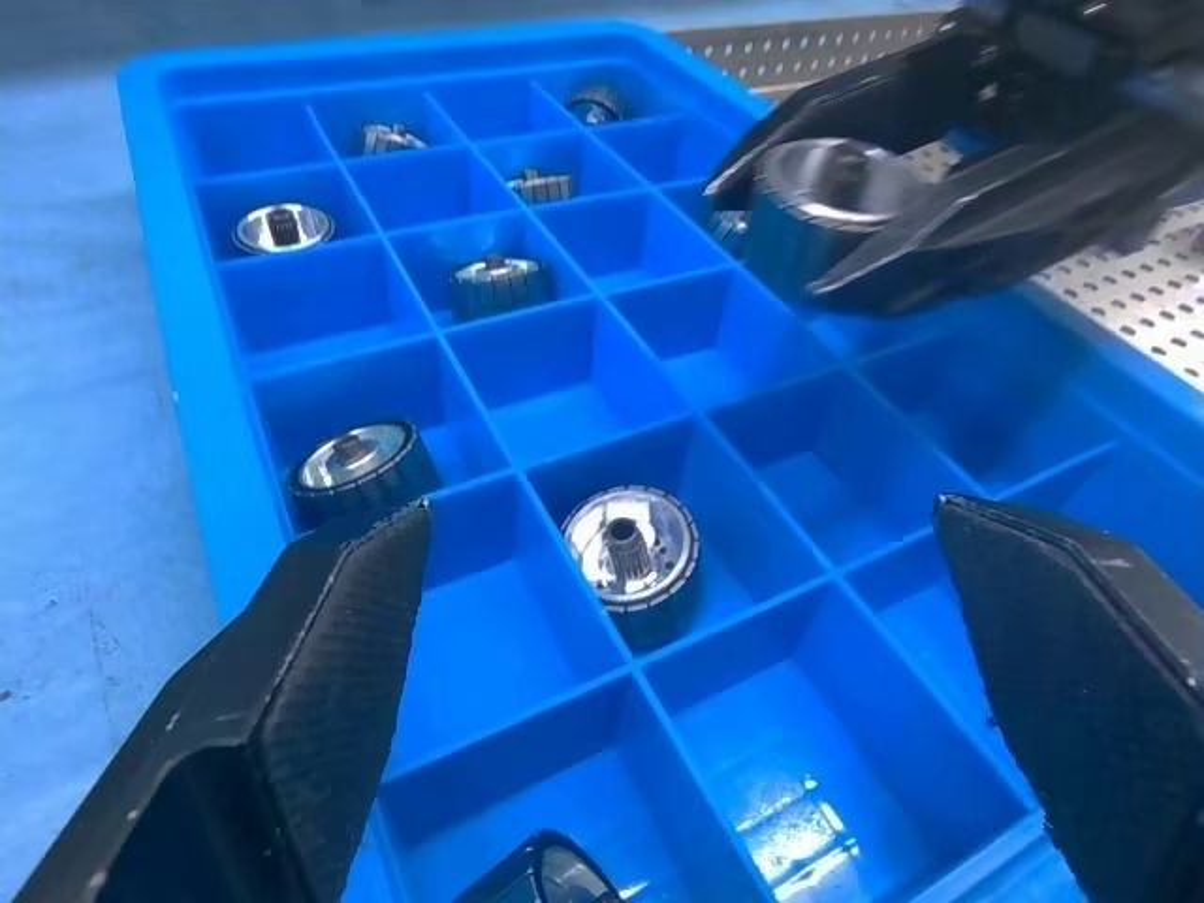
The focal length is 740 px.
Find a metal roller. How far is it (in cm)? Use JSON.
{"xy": [824, 192], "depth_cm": 17.2}
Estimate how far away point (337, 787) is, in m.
0.071
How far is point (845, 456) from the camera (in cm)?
22.8
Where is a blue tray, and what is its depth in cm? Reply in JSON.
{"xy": [809, 751], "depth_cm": 17.4}
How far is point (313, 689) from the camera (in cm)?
6.7
